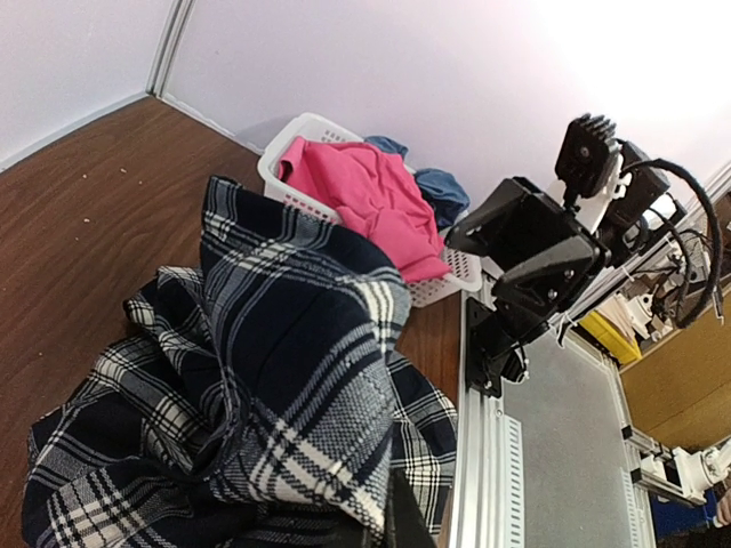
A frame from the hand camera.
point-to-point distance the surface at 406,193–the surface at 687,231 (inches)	22
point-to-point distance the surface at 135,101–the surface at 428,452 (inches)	29
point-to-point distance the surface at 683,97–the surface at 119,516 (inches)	37
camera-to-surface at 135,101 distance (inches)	21
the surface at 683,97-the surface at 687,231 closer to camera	surface at 683,97
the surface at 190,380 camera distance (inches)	11
